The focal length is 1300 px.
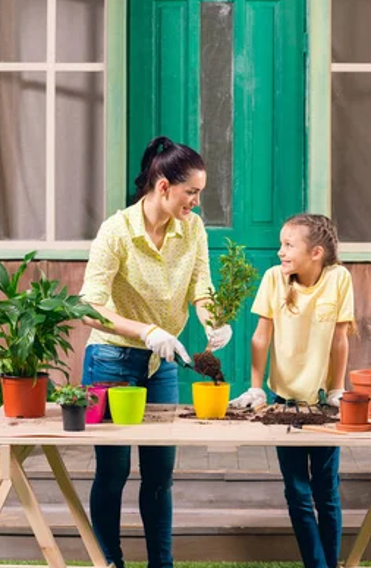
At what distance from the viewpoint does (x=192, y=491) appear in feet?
19.1

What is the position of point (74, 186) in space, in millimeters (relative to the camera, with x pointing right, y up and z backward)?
(-617, 540, -7228)

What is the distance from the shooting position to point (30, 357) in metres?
4.33

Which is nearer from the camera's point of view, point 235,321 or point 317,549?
point 317,549

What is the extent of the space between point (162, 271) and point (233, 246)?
29cm

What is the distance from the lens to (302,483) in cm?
487

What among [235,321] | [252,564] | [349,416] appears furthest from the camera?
[235,321]

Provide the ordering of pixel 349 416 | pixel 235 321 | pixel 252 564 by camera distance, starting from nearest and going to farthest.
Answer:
pixel 349 416 → pixel 252 564 → pixel 235 321

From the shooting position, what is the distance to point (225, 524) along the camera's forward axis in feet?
18.1

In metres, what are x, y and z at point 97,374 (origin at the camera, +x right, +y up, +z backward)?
(-0.32, -0.33, -4.80)

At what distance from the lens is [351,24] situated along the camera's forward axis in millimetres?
7100

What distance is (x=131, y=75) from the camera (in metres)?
7.13

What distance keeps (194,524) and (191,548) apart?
0.32ft

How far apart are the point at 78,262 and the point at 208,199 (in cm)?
80

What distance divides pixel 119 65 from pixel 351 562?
3.26 metres

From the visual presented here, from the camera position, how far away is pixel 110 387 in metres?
4.45

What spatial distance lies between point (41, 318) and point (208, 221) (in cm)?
300

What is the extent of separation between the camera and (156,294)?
15.6 feet

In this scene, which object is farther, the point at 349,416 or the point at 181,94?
the point at 181,94

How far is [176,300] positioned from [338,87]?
2.72 meters

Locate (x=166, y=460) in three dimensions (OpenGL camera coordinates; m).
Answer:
(-0.07, -0.66, -4.90)

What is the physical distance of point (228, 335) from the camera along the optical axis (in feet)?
15.0
